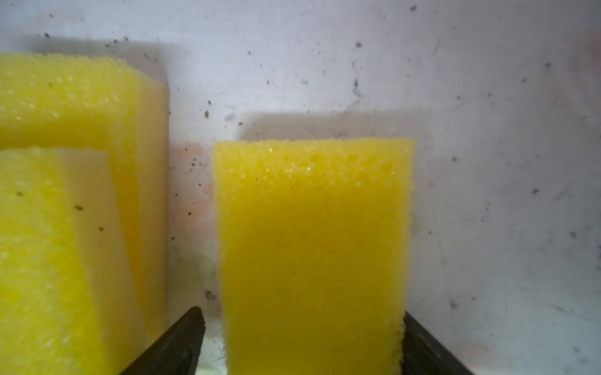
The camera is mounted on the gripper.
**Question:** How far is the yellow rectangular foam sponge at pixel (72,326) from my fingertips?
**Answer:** 7.5 centimeters away.

